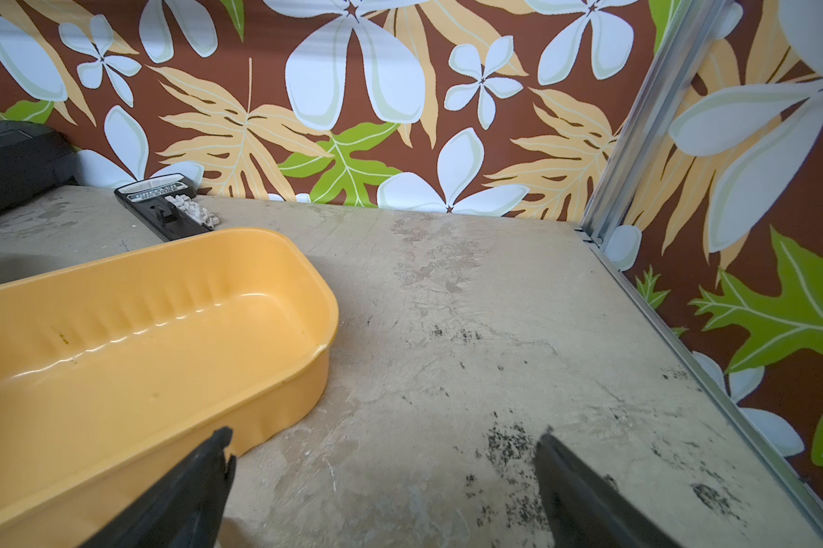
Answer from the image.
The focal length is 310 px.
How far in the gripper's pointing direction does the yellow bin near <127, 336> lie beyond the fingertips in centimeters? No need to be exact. 14
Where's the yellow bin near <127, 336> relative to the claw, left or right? left
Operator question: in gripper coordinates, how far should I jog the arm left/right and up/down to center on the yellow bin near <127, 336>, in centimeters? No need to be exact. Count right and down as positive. [-20, 6]
